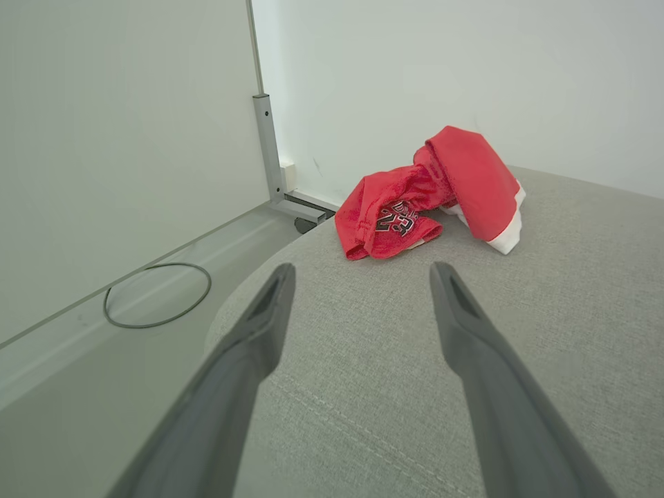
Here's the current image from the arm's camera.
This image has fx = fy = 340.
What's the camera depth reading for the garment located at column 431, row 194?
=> 0.333 m
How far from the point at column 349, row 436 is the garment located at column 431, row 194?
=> 0.235 m
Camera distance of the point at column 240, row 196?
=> 0.964 m
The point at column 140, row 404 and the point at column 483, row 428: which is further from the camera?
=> the point at column 140, row 404
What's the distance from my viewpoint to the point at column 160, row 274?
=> 0.917 m
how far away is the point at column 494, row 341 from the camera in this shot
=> 0.075 m
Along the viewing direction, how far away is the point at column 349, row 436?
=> 0.200 m
